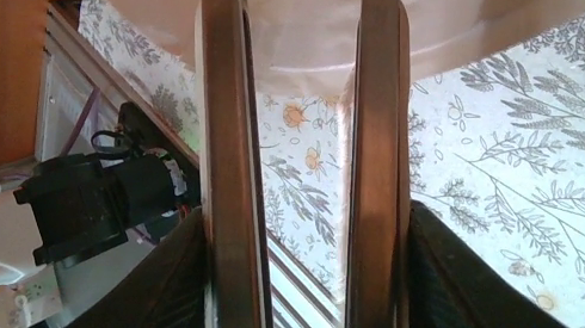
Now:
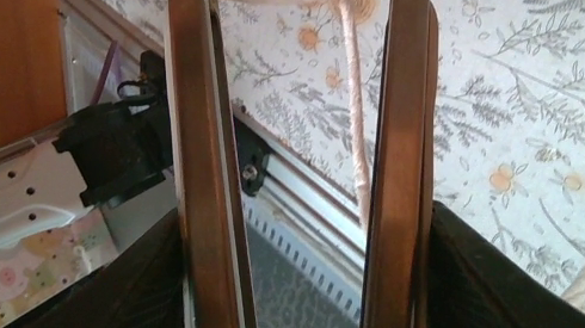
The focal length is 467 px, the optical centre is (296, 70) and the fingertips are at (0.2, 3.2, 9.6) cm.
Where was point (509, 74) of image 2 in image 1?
[488, 182]
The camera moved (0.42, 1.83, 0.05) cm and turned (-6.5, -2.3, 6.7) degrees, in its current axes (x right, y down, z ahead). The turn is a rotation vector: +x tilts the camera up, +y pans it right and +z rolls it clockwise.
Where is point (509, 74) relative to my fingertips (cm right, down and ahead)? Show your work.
Match in image 1: (488, 182)
Lens distortion: small
With the camera's turn undone = (488, 182) rotated by (6.5, 2.3, -6.7) degrees = (515, 105)
Disparity in y = 105 - 74 = 31 px
Pixels from centre = 105 - 70 = 35 px
Depth = (focal length * move down - pixels from centre * move ahead) / disparity = (467 * 1.83 - 35 * 0.05) / 31 = (854.61 - 1.75) / 31 = 852.86 / 31 = 27.5 cm
Right of the camera = (x - centre x) * depth / focal length = (509 - 296) * 27.5 / 467 = 12.5 cm
Down from the camera = (y - centre y) * depth / focal length = (74 - 70) * 27.5 / 467 = 0.2 cm
Offset = (right, down, depth) - fingertips = (12.5, 0.2, 27.5) - (0.2, 3.2, 9.6) = (12.3, -3.0, 17.9) cm
Between the fingers? no
